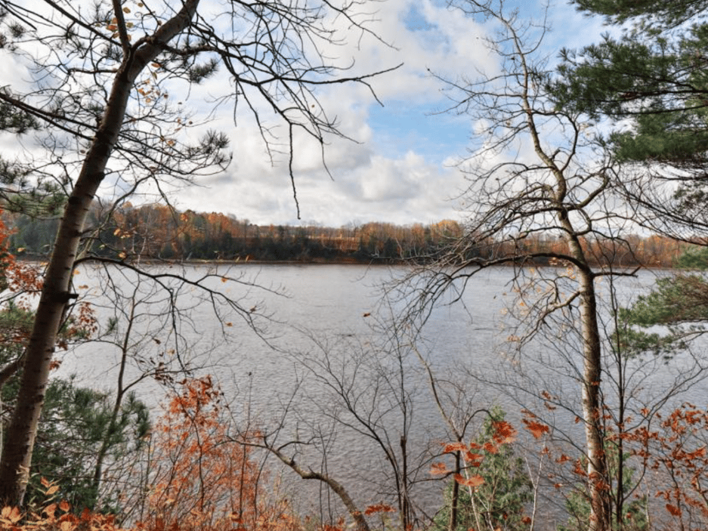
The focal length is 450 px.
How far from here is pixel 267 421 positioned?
12.5 meters

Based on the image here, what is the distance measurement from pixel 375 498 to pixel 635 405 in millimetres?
6499

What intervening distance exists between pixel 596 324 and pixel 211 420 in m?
9.68

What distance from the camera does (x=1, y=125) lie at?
3.87 m

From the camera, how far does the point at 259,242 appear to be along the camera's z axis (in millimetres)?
50337

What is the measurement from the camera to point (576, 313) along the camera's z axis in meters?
7.96

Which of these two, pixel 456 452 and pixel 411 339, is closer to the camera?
pixel 456 452

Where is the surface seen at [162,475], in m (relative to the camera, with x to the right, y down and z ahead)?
(-4.68, 5.12, 10.85)

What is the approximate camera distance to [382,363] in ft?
54.7

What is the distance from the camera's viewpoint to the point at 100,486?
8.55 m

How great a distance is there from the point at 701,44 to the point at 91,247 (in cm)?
819

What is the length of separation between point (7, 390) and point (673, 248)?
10.3m

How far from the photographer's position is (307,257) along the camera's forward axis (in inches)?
2246

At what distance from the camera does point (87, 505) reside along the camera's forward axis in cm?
626

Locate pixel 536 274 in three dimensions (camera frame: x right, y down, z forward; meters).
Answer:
(2.66, 0.13, 6.54)

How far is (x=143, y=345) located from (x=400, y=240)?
11.3 metres

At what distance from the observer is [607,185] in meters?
5.27

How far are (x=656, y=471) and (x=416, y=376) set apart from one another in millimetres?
9032

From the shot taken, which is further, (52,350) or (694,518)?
(694,518)

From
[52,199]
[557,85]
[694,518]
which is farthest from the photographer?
[694,518]

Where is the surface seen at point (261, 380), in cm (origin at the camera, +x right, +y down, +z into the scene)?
(-320, 396, 1537)

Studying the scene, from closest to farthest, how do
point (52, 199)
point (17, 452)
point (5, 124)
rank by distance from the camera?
point (17, 452), point (5, 124), point (52, 199)

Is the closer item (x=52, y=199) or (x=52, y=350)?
(x=52, y=350)
